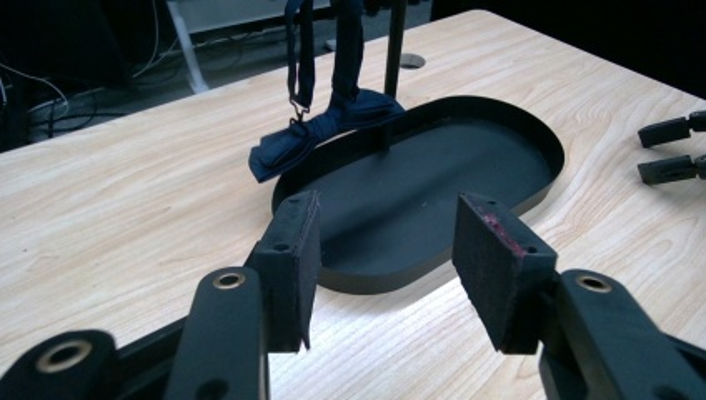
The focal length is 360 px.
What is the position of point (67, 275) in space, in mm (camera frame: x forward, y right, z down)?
(285, -227, 60)

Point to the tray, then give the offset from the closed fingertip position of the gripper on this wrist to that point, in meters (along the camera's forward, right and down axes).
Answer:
(433, 167), offset (0.257, 0.073, -0.041)

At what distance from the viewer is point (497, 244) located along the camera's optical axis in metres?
0.078

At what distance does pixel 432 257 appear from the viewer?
0.883 ft

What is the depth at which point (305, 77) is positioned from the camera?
0.221 m

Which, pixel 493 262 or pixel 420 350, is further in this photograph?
pixel 420 350

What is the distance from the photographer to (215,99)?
45.7cm

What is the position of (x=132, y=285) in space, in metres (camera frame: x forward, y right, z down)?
(0.280, -0.173, 0.067)

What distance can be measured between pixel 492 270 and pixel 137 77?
204.5cm

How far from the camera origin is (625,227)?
1.063 ft

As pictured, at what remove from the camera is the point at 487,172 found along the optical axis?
0.368 meters

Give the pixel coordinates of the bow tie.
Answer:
(320, 139)

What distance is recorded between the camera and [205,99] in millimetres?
457

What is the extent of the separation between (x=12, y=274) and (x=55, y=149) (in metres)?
0.161

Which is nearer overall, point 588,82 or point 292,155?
point 292,155

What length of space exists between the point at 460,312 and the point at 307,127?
17.5 cm

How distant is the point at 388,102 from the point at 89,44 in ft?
5.119

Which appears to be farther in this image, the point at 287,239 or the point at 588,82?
the point at 588,82

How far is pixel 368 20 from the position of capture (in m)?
2.228
